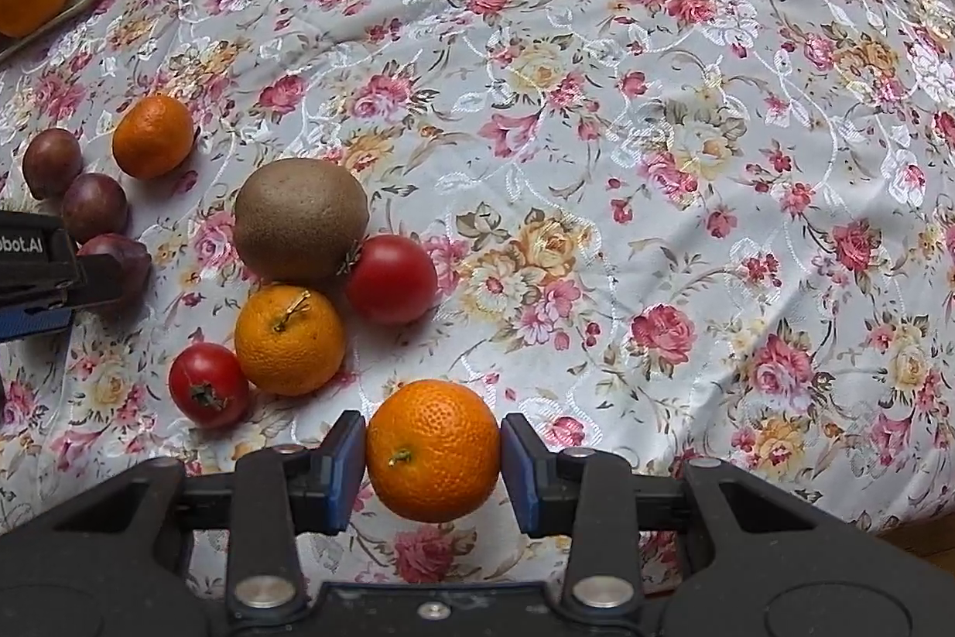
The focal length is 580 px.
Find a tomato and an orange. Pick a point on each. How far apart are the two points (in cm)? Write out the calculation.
Tomato: pixel (393, 285), depth: about 20.4 cm
Orange: pixel (290, 333), depth: about 19.9 cm
Offset across the image: about 4.0 cm
Depth offset = 20.4 - 19.9 = 0.5 cm
Total distance = sqrt(offset across the image^2 + depth offset^2) = sqrt(4.0^2 + 0.5^2) = 4.0 cm
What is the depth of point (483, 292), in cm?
22.7
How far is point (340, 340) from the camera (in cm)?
21.0
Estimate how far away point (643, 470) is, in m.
0.188
